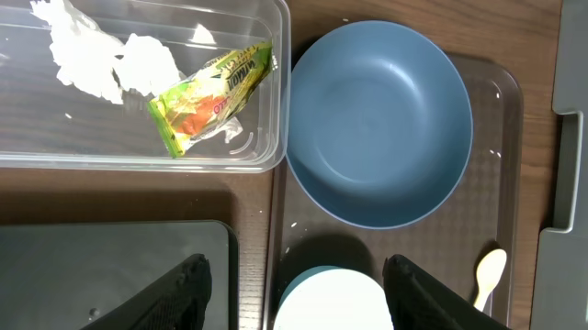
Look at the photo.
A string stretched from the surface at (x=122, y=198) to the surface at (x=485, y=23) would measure 465 millimeters.
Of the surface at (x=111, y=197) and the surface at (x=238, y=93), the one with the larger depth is the surface at (x=111, y=197).
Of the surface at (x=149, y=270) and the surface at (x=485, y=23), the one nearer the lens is the surface at (x=149, y=270).
